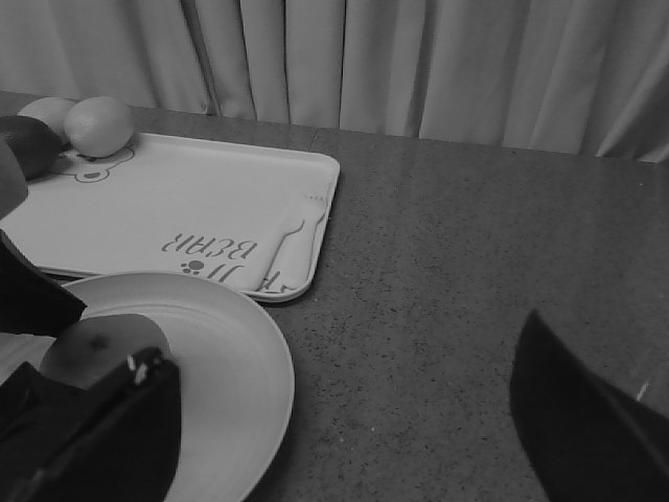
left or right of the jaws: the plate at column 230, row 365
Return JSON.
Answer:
{"answer": "left"}
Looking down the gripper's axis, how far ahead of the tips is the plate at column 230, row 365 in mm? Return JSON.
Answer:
{"answer_mm": 213}
